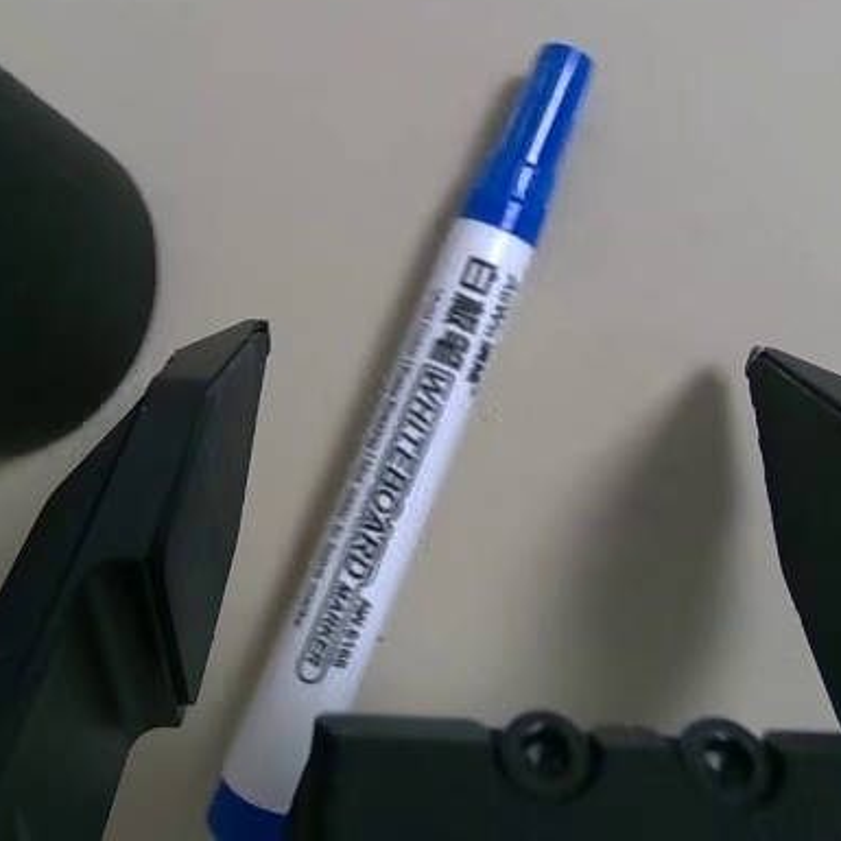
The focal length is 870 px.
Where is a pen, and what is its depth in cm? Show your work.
Pixel: (313, 671)
Edges: (366, 431), (446, 465)
Span in pixels = sqrt((446 - 366)**2 + (465 - 431)**2) = 87 px
Physical span ~ 1.4 cm
Depth = focal length * physical span / span in pixels = 870 * 1.4 / 87 = 14.0 cm
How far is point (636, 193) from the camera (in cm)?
14.2
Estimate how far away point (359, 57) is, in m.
0.154
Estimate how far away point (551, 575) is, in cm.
13.6
